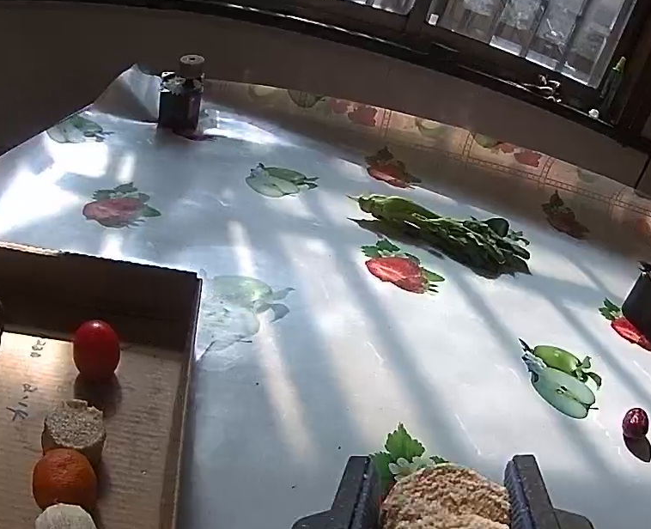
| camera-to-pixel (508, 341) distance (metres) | 0.41 |
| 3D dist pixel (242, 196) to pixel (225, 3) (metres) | 1.00 |
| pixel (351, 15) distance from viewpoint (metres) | 1.33 |
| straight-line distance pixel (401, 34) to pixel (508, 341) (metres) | 1.14 |
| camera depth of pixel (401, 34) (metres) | 1.32 |
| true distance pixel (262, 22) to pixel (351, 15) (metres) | 0.26 |
